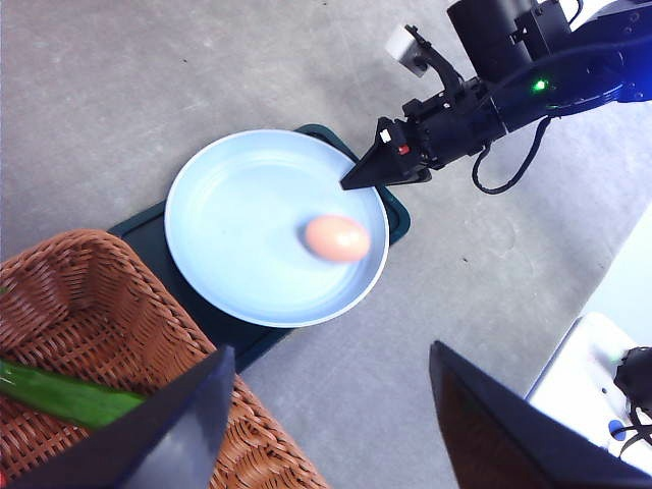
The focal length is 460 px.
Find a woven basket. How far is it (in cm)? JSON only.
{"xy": [83, 326], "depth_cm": 35.4}
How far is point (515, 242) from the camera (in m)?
0.54
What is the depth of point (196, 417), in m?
0.09
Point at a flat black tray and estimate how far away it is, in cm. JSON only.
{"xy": [256, 341], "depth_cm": 39.1}
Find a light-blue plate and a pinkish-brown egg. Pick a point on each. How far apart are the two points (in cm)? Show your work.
Light-blue plate: pixel (246, 225), depth ≈ 43.9 cm
Pinkish-brown egg: pixel (336, 237), depth ≈ 43.3 cm
Offset across the image ≈ 8.7 cm
Depth offset = 43.9 − 43.3 = 0.6 cm
Distance = √(offset across the image² + depth offset²) = √(8.7² + 0.6²) = 8.7 cm
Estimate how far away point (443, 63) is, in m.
0.40
